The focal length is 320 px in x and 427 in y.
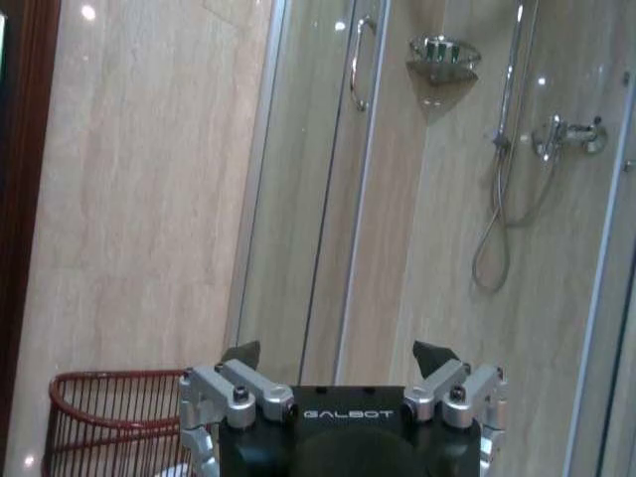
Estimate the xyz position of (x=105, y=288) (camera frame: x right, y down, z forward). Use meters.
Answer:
(-0.552, 0.089, 0.832)

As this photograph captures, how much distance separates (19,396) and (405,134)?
4.697 ft

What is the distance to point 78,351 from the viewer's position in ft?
2.661

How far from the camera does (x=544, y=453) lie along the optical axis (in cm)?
102.0

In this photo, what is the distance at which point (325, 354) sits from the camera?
0.709 m

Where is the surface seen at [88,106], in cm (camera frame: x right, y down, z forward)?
(-55.7, -24.6, 78.0)

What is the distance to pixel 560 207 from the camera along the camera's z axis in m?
1.075

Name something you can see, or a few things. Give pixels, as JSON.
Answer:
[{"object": "shower glass", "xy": [299, 200]}]

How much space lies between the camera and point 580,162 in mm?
1049

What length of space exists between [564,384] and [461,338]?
0.340 metres

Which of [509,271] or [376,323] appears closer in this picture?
[509,271]

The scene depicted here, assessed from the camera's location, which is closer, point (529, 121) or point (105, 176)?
point (105, 176)

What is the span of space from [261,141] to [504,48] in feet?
3.352

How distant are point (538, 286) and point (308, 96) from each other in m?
0.903

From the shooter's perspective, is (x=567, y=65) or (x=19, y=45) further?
(x=567, y=65)

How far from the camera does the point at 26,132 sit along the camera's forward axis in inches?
27.97

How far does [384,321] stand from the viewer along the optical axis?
1464 millimetres

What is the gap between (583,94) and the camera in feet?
3.492
